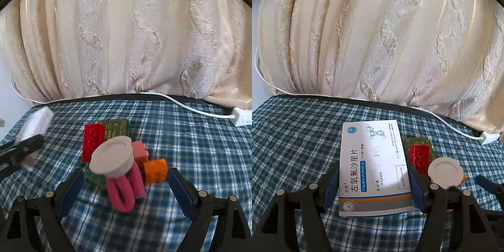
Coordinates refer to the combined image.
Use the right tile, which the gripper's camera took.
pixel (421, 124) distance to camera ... 14.3 inches
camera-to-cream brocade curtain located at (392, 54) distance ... 12.1 inches
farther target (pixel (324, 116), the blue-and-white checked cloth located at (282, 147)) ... pixel (324, 116)
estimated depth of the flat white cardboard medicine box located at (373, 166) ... 4.1 inches
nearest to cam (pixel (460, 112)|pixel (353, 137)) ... pixel (353, 137)
